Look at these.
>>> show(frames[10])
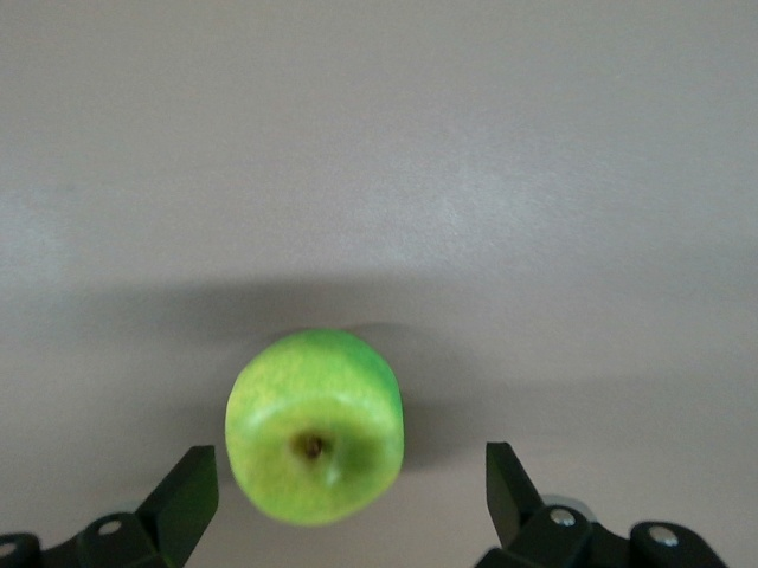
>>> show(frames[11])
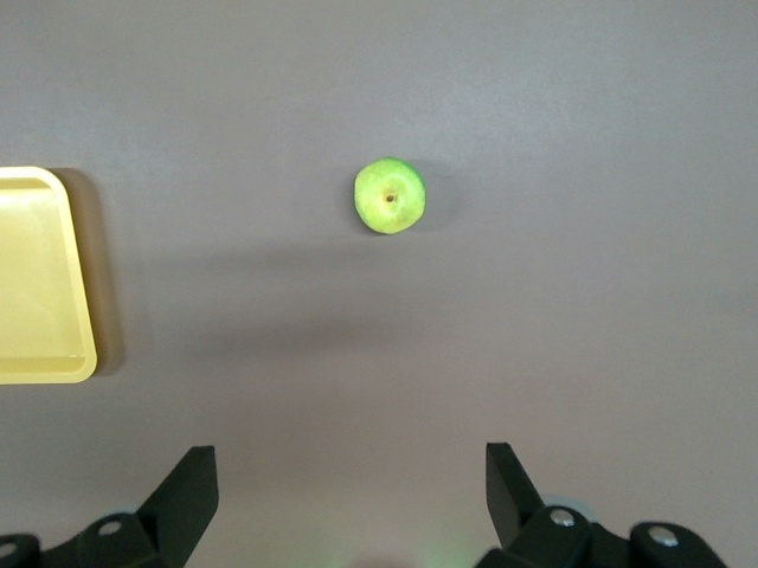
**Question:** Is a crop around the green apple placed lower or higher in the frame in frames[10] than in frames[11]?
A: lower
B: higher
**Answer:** A: lower

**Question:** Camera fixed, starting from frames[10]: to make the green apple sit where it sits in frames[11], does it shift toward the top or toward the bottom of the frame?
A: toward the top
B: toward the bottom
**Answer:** A: toward the top

